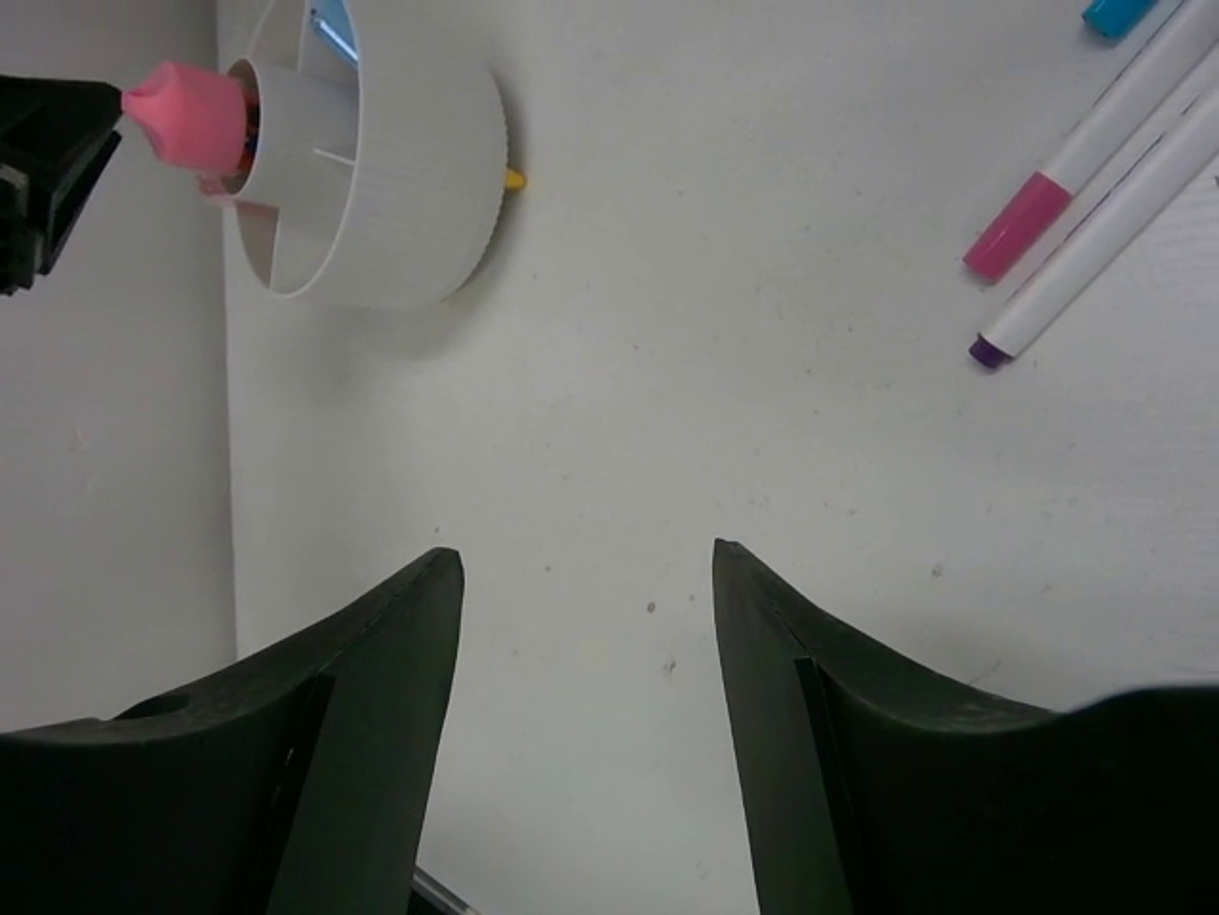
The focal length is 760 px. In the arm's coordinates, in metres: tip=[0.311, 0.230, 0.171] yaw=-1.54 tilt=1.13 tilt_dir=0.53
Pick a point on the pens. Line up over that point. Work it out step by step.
Pens: at (1115, 143)
Spot straight below the gripper: (911, 528)
Gap right in the picture ≈ 0.065 m
Gap up in the picture ≈ 0.106 m
Picture right, in the arm's axes = (cos(yaw), sin(yaw)) = (cos(-1.54), sin(-1.54)) = (0.031, -1.000)
Picture up, in the arm's axes = (-sin(yaw), cos(yaw)) = (1.000, 0.031)
Move = gap right · picture right + gap up · picture up = 0.065 · (0.031, -1.000) + 0.106 · (1.000, 0.031) = (0.108, -0.062) m
Goal = tip + move = (0.311, 0.230) + (0.108, -0.062) = (0.419, 0.168) m
Distance to move = √(0.108² + (-0.062)²) = 0.125 m
Already lined up (within 0.02 m)? 0.125 ≥ 0.02, so no
